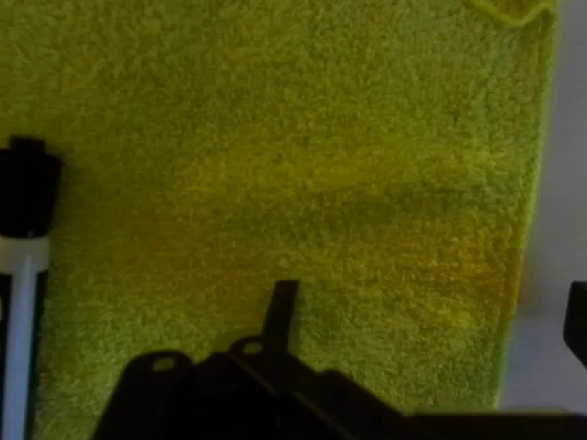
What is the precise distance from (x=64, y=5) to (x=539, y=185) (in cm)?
15.2

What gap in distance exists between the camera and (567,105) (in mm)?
146

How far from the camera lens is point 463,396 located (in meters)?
0.166

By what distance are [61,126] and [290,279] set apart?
8.4 centimetres

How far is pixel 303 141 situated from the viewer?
0.154m

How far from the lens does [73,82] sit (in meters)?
0.157

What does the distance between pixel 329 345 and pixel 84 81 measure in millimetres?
113

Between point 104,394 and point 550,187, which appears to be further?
point 104,394

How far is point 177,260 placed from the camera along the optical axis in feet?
0.544

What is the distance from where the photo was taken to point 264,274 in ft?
0.537

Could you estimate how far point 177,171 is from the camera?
160 mm

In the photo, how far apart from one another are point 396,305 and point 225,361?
6.8 cm

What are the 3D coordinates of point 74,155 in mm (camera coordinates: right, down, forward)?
(-67, -20, 162)

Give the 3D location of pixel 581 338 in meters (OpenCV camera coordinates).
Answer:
(0.086, 0.035, 0.141)

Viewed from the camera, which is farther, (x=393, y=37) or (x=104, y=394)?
(x=104, y=394)

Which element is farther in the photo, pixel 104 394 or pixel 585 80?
pixel 104 394

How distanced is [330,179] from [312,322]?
0.159ft

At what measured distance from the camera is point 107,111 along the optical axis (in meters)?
0.158

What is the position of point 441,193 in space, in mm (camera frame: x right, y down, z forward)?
(47, -8, 153)

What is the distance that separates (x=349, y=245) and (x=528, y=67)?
0.077m

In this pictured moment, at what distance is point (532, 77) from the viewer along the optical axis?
14.4 centimetres
